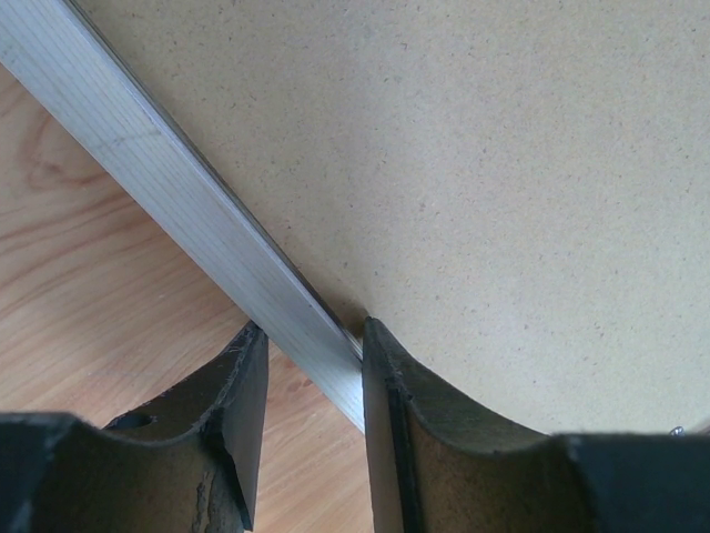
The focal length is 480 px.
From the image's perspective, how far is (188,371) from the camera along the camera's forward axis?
0.499ft

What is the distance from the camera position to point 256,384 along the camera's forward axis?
95mm

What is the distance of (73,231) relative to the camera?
121mm

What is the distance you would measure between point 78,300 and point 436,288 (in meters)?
0.110

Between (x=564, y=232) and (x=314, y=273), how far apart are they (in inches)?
3.35

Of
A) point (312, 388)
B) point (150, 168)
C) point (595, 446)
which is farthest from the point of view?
point (312, 388)

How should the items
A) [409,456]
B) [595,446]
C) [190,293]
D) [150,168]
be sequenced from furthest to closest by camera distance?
[190,293] → [150,168] → [409,456] → [595,446]

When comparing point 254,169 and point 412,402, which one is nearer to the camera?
point 412,402

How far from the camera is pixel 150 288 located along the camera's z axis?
5.32 inches

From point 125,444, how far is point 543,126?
0.142 metres

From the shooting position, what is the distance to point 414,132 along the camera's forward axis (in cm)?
13.5

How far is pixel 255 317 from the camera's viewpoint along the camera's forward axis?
14.6 centimetres

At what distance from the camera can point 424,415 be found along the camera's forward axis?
77 millimetres

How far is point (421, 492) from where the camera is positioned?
6.3 cm

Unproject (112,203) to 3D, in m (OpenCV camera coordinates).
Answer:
(-0.064, -0.017, 0.122)

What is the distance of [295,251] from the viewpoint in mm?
144

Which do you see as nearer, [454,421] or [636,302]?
[454,421]

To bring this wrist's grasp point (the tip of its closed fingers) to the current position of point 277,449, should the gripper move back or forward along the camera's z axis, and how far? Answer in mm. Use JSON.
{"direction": "forward", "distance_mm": 31}

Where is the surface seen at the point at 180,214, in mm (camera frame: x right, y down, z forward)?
(-47, -14, 125)

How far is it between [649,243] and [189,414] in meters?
0.170

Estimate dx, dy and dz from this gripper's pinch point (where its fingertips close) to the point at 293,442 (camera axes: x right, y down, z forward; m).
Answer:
(-0.011, 0.048, 0.032)

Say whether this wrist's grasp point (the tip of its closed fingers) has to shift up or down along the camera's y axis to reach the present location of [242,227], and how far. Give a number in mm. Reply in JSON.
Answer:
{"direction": "up", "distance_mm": 30}

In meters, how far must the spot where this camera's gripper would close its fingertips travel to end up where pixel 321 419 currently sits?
0.049

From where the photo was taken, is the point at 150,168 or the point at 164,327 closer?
the point at 150,168

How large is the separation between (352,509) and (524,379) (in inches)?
3.67

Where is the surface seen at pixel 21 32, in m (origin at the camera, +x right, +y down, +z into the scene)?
(-0.071, -0.050, 0.096)

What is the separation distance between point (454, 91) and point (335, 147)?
0.036 m
